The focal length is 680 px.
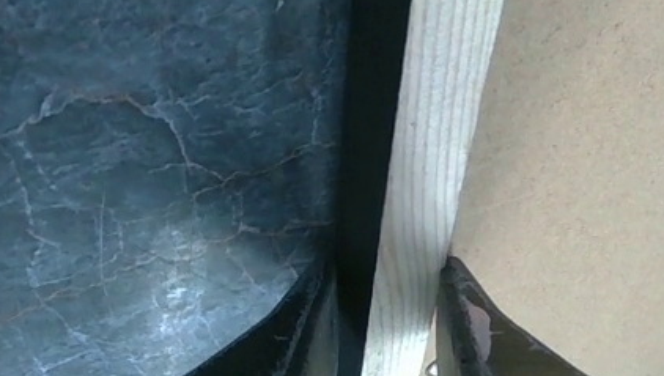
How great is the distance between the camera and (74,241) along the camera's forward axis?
4.82 inches

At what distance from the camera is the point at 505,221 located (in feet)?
0.515

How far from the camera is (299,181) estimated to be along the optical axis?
0.434 feet

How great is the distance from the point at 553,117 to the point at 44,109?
0.095 m

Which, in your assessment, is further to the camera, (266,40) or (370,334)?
(370,334)

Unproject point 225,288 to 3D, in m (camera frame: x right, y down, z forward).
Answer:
(-0.022, 0.021, 0.144)

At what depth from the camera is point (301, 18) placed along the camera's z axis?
0.109 meters

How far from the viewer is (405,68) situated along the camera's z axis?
110mm

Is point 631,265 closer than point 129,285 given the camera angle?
No

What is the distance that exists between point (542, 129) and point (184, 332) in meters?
0.087

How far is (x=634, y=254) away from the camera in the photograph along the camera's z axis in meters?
0.189

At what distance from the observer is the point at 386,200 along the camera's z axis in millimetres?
126

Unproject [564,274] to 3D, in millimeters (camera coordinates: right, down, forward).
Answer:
(64, 24, 182)

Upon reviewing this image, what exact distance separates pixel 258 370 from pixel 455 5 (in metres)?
0.062

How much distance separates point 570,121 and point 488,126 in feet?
0.070

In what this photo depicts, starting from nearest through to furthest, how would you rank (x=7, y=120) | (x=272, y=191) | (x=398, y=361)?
(x=7, y=120) < (x=272, y=191) < (x=398, y=361)

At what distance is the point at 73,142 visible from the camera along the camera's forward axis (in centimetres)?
11.0

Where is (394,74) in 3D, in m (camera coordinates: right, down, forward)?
(0.010, -0.019, 0.112)

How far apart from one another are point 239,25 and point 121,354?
77 mm

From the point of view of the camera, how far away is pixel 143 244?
0.421 ft

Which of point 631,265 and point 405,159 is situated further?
point 631,265

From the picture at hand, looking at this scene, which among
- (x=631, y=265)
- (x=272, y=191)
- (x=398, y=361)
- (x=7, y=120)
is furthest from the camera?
(x=631, y=265)
